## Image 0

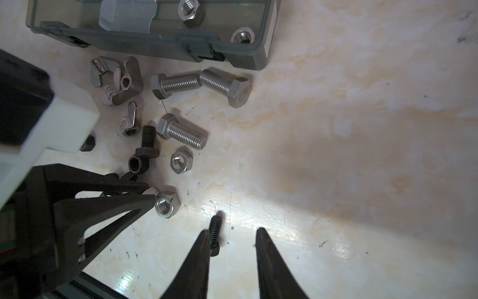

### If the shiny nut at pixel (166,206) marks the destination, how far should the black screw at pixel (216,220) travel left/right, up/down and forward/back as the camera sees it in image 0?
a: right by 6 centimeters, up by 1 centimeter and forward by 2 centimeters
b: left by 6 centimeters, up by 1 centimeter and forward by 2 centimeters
b: left by 6 centimeters, up by 1 centimeter and forward by 2 centimeters

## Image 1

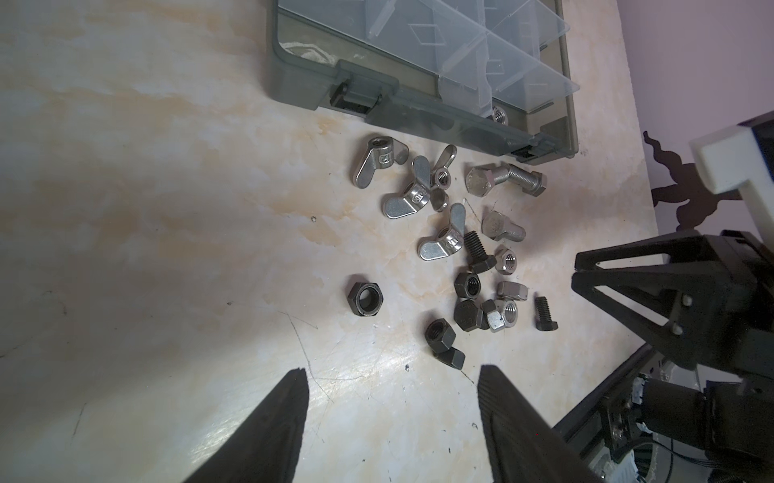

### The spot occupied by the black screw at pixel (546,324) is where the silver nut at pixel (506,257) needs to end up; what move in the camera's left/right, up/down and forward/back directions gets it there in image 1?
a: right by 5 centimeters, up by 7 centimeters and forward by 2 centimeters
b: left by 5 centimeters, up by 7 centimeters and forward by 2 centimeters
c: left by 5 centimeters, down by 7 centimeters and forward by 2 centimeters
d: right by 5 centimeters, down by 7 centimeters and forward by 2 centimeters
d: right by 5 centimeters, down by 7 centimeters and forward by 2 centimeters

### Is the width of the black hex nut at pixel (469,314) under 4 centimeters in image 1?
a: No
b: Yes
b: Yes

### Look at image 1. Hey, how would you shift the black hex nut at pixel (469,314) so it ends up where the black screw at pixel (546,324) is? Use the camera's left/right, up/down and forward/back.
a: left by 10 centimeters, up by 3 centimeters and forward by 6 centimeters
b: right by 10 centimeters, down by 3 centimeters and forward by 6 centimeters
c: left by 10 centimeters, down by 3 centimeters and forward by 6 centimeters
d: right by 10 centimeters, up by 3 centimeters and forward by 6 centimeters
b: right by 10 centimeters, down by 3 centimeters and forward by 6 centimeters

